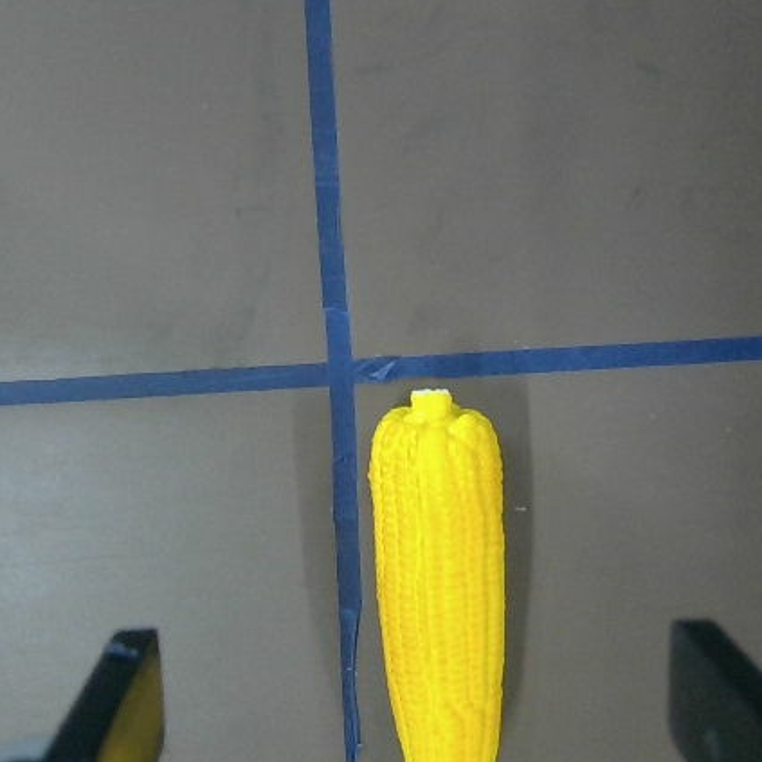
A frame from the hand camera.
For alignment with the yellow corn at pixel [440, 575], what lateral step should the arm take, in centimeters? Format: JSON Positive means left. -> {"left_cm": -2.2}
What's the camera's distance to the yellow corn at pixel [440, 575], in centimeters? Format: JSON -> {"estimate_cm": 31.6}
